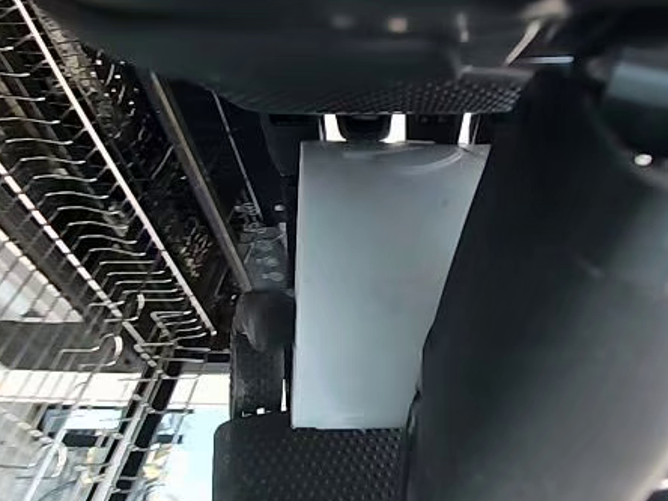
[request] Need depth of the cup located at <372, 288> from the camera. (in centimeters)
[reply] 9.5 centimeters or so.
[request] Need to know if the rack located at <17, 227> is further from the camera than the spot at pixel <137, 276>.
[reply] No.
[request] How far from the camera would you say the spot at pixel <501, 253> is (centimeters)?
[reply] Estimated at 5.2 centimeters.
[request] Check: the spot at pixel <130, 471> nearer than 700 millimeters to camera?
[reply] Yes.
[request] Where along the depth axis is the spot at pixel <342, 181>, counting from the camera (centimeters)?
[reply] About 9.8 centimeters.
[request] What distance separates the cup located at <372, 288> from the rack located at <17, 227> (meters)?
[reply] Around 0.533 meters, point to point.
